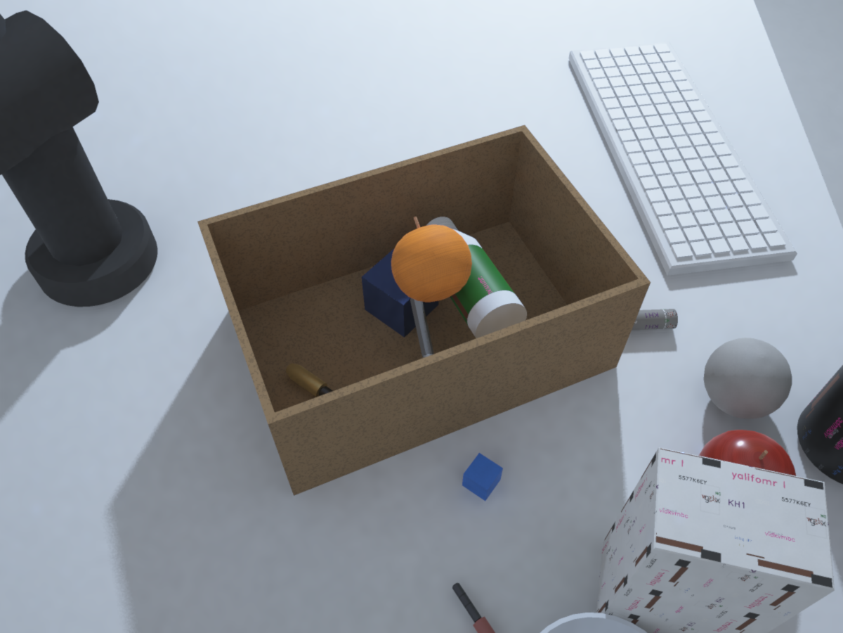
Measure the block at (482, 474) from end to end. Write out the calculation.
True span ≈ 2.9 cm
Endpoints: (471, 492), (492, 461)
Apparent span = sqrt((492 - 471)^2 + (492 - 461)^2) = 37 px
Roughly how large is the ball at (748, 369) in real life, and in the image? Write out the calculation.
True span ≈ 6.4 cm
Endpoints: (743, 417), (752, 338)
Apparent span = sqrt((752 - 743)^2 + (417 - 338)^2) = 80 px
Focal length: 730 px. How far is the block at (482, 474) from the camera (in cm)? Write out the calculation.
Distance from the camera = focal length * true span / apparent span = 730 * 2.9 / 37 = 57.2 cm
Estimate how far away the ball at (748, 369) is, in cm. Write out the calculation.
Distance from the camera = focal length * true span / apparent span = 730 * 6.4 / 80 = 58.4 cm
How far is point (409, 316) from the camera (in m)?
0.645
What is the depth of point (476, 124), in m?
0.844
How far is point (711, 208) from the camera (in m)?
0.740
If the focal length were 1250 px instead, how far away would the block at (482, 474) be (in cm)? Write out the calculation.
Distance from the camera = focal length * true span / apparent span = 1250 * 2.9 / 37 = 98.0 cm
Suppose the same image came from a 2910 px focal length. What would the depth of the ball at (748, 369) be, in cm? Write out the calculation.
Distance from the camera = focal length * true span / apparent span = 2910 * 6.4 / 80 = 232.8 cm
